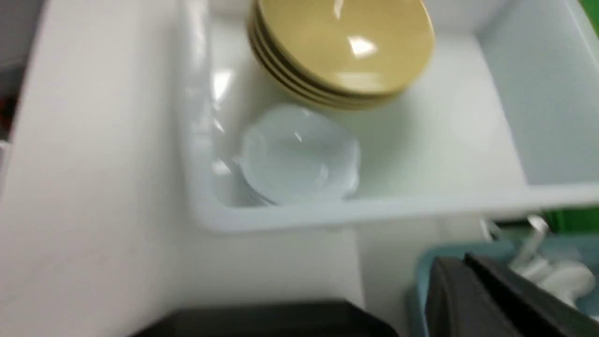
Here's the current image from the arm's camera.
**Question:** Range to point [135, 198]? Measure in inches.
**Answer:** About 17.5 in.

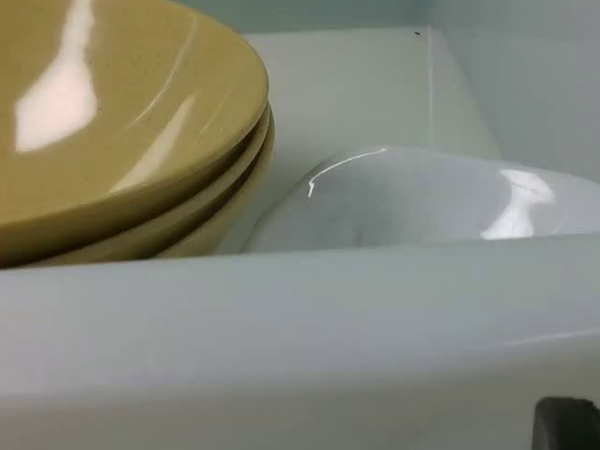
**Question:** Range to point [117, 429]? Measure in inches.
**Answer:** About 4.6 in.

